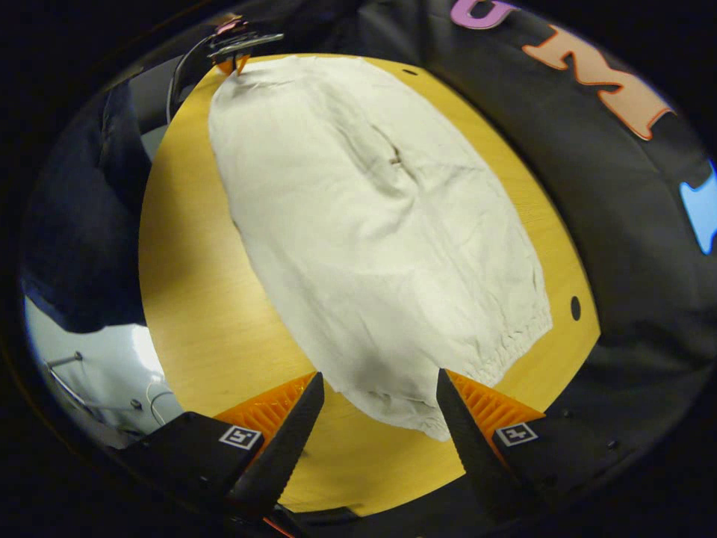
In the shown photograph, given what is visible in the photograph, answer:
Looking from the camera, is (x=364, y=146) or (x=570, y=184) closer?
(x=364, y=146)

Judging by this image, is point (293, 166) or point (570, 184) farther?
point (570, 184)

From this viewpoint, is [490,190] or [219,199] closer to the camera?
[219,199]

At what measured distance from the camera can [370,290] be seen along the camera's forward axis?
0.680 ft

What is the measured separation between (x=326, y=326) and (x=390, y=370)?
0.07 metres

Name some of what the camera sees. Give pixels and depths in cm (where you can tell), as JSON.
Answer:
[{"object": "table", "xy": [199, 299], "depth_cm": 17.4}, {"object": "gathered elastic waist", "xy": [513, 340]}, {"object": "trousers", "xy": [379, 246], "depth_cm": 22.5}]

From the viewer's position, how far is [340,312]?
19.8 centimetres

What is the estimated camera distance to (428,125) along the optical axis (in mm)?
347

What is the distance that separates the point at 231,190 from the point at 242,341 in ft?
0.55

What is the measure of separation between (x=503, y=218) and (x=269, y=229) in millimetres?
327

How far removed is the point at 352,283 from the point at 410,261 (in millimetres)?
64

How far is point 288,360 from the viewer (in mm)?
178

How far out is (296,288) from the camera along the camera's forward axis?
0.649 ft

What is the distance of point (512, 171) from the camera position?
0.41m

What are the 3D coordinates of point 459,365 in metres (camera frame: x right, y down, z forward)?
(0.095, 0.104, 0.197)

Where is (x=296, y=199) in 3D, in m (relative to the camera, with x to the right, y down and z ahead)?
(-0.063, -0.079, 0.224)

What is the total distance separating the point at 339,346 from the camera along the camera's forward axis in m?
0.19

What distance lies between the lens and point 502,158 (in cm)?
41.0
